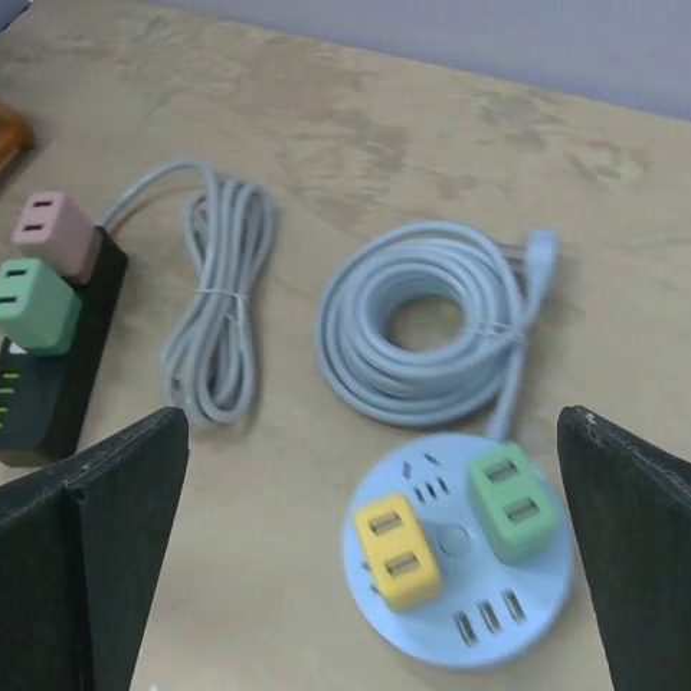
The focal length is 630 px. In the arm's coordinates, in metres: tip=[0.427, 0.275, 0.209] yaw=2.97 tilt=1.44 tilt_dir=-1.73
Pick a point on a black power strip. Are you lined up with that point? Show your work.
Black power strip: at (25, 431)
Where the gripper would land if lowered vertically: (413, 546)
Offset right in the picture ~ -0.220 m
Offset up in the picture ~ 0.081 m
Picture right, in the arm's axes = (cos(yaw), sin(yaw)) = (cos(2.97), sin(2.97)) = (-0.985, 0.171)
Picture up, in the arm's axes = (-sin(yaw), cos(yaw)) = (-0.171, -0.985)
Move = offset right * picture right + offset up * picture up = -0.220 * (-0.985, 0.171) + 0.081 * (-0.171, -0.985) = (0.203, -0.117) m
Goal = tip + move = (0.427, 0.275) + (0.203, -0.117) = (0.630, 0.158) m
Length of the move = sqrt(0.203**2 + (-0.117)**2) = 0.234 m
Lined up (within 0.02 m)? 0.234 >= 0.02, so no
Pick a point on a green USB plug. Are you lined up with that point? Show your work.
Green USB plug: at (33, 305)
Where the gripper would land if lowered vertically: (413, 546)
Offset right in the picture ~ -0.205 m
Offset up in the picture ~ 0.136 m
Picture right, in the arm's axes = (cos(yaw), sin(yaw)) = (cos(2.97), sin(2.97)) = (-0.985, 0.171)
Picture up, in the arm's axes = (-sin(yaw), cos(yaw)) = (-0.171, -0.985)
Move = offset right * picture right + offset up * picture up = -0.205 * (-0.985, 0.171) + 0.136 * (-0.171, -0.985) = (0.179, -0.169) m
Goal = tip + move = (0.427, 0.275) + (0.179, -0.169) = (0.606, 0.106) m
Length of the move = sqrt(0.179**2 + (-0.169)**2) = 0.246 m
Lined up (within 0.02 m)? 0.246 >= 0.02, so no
